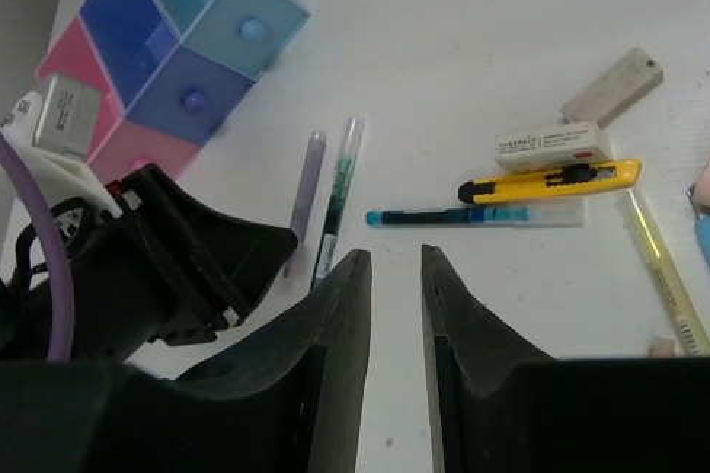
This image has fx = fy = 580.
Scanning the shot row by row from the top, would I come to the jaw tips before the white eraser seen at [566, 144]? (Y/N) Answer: N.
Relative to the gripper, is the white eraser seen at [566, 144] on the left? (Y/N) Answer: N.
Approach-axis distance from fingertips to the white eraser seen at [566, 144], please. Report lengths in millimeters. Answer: 124 mm.
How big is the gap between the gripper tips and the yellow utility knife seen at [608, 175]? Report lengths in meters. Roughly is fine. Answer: 0.19 m.
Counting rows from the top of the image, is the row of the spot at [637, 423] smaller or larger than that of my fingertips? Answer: Larger.
